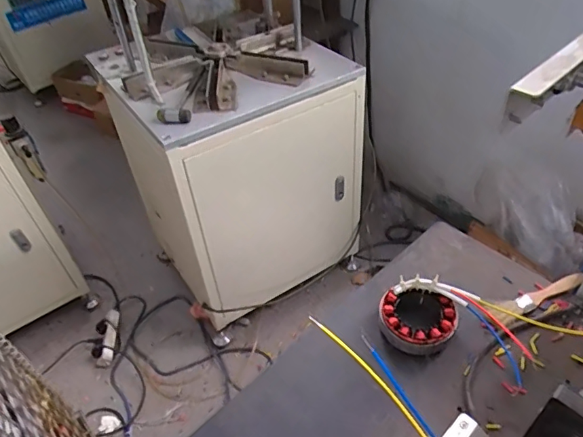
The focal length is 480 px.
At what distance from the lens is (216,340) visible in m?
1.47

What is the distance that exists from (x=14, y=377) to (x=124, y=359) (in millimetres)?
523

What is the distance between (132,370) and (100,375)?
0.312ft

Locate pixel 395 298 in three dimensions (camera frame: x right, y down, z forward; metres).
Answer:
(0.125, 0.097, 0.572)

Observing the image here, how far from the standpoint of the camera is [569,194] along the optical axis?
1.18 m

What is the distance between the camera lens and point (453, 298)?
559mm

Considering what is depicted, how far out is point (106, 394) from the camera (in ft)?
4.59

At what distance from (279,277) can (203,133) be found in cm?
60.4

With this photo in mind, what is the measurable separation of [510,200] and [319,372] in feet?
3.20

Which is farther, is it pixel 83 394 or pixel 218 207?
pixel 83 394

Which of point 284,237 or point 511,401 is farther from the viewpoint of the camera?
point 284,237

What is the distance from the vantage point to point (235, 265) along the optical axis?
139.7 cm

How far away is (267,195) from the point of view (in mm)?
1303

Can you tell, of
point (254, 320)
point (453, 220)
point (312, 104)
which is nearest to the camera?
point (312, 104)

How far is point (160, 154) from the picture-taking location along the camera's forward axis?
115.6 centimetres

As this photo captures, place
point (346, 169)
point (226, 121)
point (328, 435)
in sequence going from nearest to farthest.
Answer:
point (328, 435), point (226, 121), point (346, 169)

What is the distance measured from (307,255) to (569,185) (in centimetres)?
73.4

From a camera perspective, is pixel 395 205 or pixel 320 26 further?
pixel 395 205

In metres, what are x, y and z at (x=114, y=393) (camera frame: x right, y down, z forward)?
(-0.522, 0.517, 1.404)

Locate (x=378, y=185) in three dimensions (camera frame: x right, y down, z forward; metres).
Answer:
(0.351, -0.133, 1.923)

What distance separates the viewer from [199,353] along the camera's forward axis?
147.1cm

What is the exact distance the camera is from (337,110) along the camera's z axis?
48.14 inches

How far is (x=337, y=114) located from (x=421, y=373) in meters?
0.82
